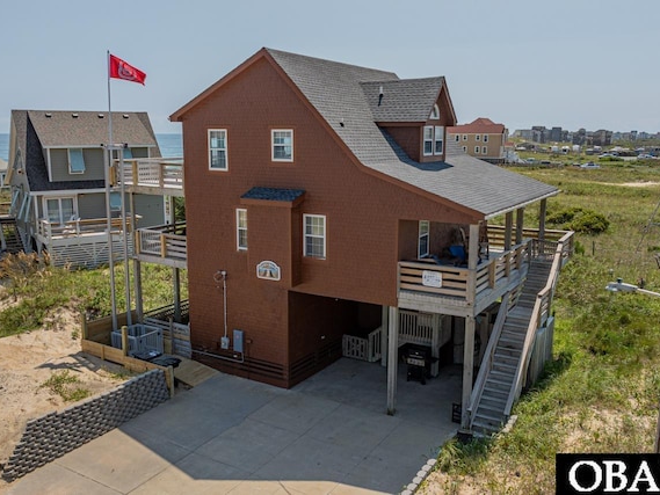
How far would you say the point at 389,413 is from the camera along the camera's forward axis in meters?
17.1

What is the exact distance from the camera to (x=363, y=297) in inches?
675

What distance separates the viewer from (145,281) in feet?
93.6

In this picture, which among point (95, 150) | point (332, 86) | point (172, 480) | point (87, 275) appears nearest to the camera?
point (172, 480)

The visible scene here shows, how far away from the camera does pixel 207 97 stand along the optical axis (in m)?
19.2

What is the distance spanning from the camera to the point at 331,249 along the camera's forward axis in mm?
17517

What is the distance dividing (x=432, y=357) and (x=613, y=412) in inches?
221

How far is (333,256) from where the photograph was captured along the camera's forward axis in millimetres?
17502

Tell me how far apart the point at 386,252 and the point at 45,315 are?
565 inches

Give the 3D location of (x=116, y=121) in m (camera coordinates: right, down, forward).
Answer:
(-12.69, -7.52, 36.06)

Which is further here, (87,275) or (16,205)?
(16,205)

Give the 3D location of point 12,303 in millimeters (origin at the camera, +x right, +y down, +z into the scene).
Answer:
(-13188, 2309, 25112)

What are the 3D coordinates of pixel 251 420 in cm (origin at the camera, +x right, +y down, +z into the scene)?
(-217, 475, 1671)

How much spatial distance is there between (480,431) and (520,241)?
30.6ft

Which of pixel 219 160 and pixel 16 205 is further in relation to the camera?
pixel 16 205

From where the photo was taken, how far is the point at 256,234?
18.2 metres

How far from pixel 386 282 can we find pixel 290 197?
367 centimetres

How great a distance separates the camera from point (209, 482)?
45.0 feet

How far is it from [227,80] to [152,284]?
12728mm

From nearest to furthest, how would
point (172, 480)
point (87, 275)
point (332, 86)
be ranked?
point (172, 480)
point (332, 86)
point (87, 275)

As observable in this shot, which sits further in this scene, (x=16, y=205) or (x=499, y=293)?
(x=16, y=205)

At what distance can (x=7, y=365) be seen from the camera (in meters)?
19.1

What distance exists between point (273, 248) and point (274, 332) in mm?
2720
